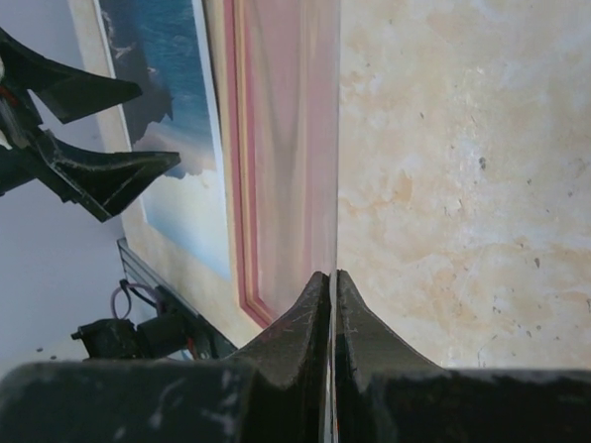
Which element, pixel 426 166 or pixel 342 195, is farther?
pixel 342 195

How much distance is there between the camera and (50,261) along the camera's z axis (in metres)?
0.856

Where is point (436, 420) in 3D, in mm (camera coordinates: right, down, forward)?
(10, 14, 30)

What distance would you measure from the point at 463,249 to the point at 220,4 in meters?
0.281

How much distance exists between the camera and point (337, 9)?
0.263m

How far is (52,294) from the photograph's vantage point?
87.6 cm

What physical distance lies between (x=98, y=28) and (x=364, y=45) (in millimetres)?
512

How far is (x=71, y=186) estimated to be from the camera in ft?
1.115

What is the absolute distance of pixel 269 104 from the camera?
1.129ft

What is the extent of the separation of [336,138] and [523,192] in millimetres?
135

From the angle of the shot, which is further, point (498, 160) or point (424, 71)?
point (424, 71)

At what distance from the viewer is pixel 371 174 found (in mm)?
277

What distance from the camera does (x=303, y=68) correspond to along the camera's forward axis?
0.977 feet

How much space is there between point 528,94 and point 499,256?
0.084 metres

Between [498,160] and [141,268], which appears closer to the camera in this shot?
[498,160]

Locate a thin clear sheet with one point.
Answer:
[303, 128]

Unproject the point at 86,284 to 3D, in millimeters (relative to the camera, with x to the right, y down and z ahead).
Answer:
(-416, 127, 909)

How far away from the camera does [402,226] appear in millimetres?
268
